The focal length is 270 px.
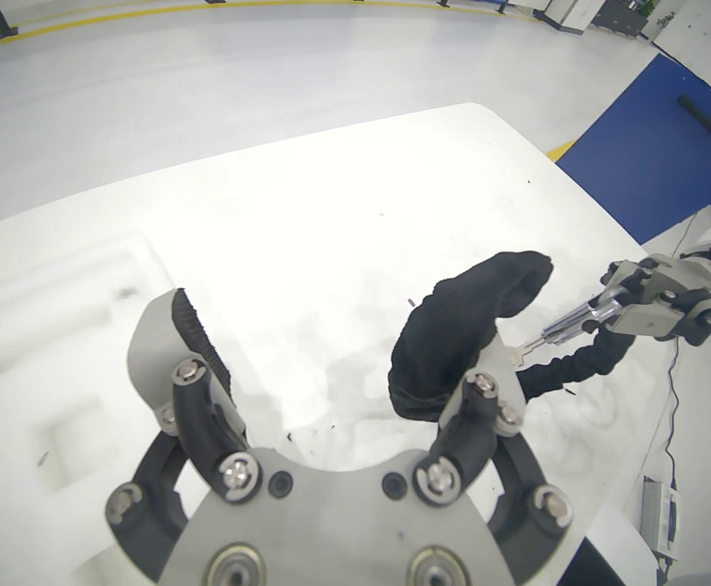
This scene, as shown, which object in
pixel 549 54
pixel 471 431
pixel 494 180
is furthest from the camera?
pixel 549 54

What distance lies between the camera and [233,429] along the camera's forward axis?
0.077 metres

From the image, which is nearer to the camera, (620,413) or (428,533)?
(428,533)

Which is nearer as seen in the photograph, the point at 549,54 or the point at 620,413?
the point at 620,413

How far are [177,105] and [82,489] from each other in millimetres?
1661

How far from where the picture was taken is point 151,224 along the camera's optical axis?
0.282 metres

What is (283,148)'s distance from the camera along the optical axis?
37.9 cm

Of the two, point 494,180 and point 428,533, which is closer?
point 428,533

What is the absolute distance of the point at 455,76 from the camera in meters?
2.054

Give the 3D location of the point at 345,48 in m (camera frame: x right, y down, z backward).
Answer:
(0.039, -1.842, -1.873)

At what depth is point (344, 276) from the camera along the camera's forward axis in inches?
12.10

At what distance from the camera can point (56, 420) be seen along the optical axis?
0.163m

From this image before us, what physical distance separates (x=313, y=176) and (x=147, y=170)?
1085 millimetres

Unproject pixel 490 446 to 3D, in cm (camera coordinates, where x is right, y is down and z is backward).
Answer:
(4.1, 4.0, -7.0)

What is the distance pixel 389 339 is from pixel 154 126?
1.511 metres

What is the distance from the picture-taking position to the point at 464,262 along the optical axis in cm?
35.8

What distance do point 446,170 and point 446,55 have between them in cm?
271.7

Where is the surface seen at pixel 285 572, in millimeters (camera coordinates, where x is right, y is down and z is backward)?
(-10, 50, -45)

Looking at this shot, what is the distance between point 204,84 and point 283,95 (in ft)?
1.379

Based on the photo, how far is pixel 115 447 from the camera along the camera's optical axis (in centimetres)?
16.6

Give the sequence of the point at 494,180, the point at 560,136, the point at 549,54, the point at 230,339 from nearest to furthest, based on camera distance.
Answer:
the point at 230,339
the point at 494,180
the point at 560,136
the point at 549,54

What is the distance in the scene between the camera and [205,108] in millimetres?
1281

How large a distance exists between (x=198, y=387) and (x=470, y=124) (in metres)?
0.680
